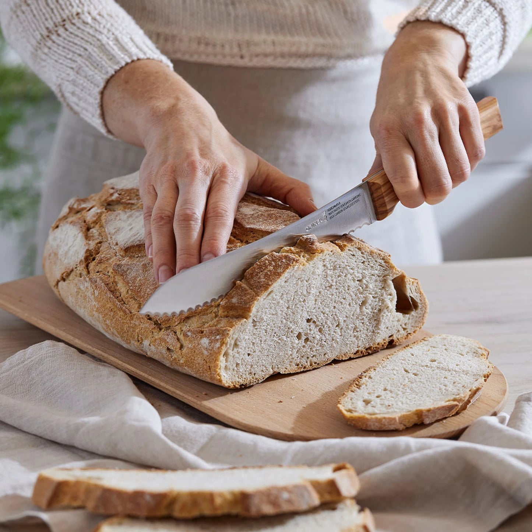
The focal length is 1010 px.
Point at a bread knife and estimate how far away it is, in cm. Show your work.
Pixel: (316, 224)
Endpoints: (140, 312), (499, 123)
Span in pixels = √((499 − 140)² + (312 − 123)²) = 406 px
Actual span ≈ 28.7 cm
Distance from the camera = focal length × actual span ÷ span in pixels = 1010 × 28.7 ÷ 406 = 71.4 cm
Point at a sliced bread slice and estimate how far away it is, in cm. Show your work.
Pixel: (194, 490)
Endpoints: (32, 496), (357, 488)
Span in pixels = √((357 − 32)² + (496 − 488)²) = 325 px
Actual span ≈ 17.7 cm
Distance from the camera = focal length × actual span ÷ span in pixels = 1010 × 17.7 ÷ 325 = 55.0 cm
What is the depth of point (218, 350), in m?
0.678
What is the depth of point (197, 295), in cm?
68.5
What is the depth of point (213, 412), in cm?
66.5
